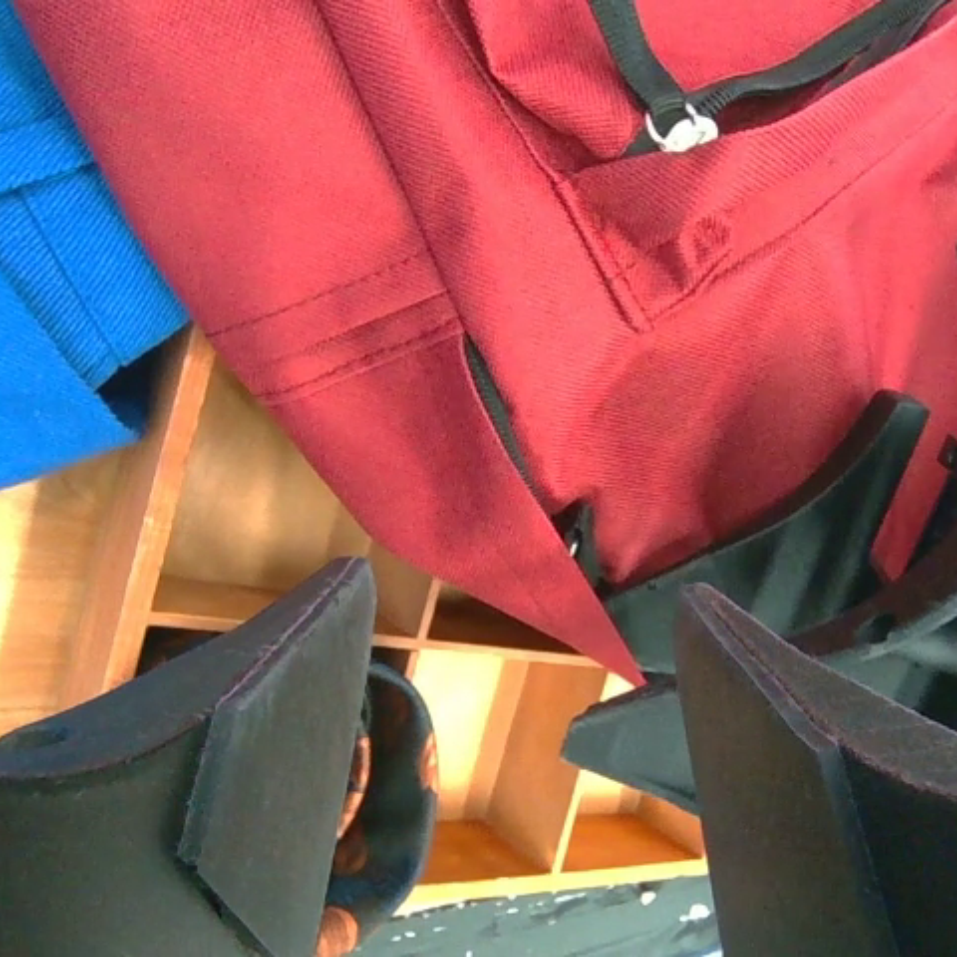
Looking down the gripper's axis, the fingertips are behind the bag located at column 461, row 240 by 8.5 centimeters.
The lateral offset of the bag located at column 461, row 240 from the gripper fingertips is 1.5 centimeters to the left.
